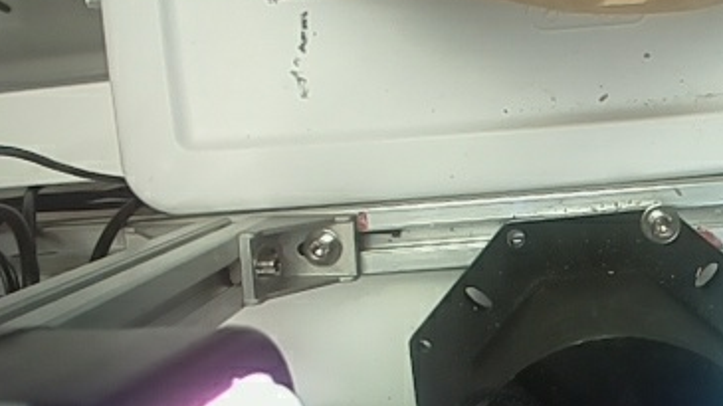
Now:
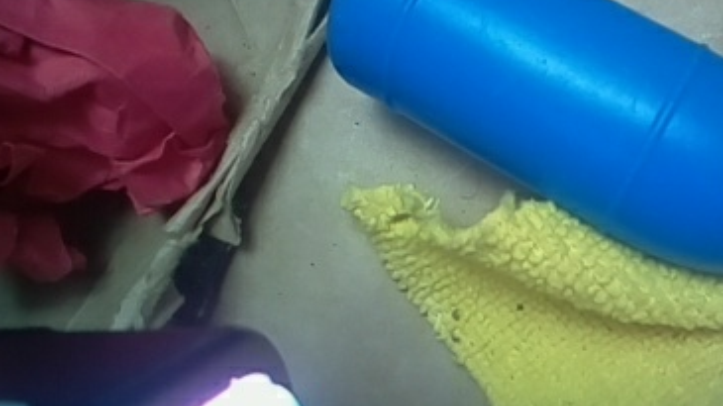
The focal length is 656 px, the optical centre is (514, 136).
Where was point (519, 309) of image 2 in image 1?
out of view
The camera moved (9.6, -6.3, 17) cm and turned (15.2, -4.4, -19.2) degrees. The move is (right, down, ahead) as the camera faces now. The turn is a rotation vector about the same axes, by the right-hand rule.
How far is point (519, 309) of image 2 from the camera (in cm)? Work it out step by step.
Same point in image 1: out of view, so can't triangulate
Depth by eye: about 12.0 cm
